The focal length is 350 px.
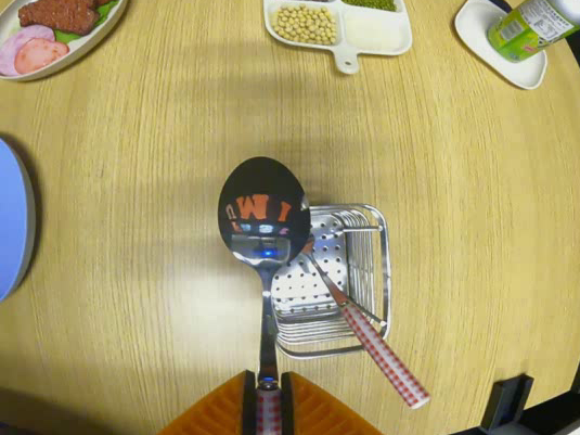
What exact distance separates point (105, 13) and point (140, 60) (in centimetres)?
9.8

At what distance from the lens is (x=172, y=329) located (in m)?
0.292

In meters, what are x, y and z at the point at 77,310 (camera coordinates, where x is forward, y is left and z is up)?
(0.285, 0.202, -0.100)

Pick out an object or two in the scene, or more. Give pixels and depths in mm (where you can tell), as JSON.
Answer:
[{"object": "round wooden table", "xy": [130, 155], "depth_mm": 296}, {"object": "spoon", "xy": [263, 215]}, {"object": "green bottle", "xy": [537, 23]}, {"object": "fork", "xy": [374, 342]}, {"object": "wire cutlery holder", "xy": [363, 233]}]

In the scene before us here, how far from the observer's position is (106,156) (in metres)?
0.294

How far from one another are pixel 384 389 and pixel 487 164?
272 mm

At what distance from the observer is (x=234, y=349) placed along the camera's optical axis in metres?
0.294

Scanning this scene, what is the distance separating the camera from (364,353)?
30.0 centimetres

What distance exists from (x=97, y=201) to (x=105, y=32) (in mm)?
207

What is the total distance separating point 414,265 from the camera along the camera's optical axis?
0.304 m

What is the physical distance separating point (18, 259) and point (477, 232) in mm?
442

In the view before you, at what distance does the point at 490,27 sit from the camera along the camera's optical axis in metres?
0.321

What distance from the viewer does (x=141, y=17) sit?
305 millimetres

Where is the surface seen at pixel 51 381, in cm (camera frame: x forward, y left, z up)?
(27.8, 25.3, -19.9)

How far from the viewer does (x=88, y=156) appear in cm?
29.3
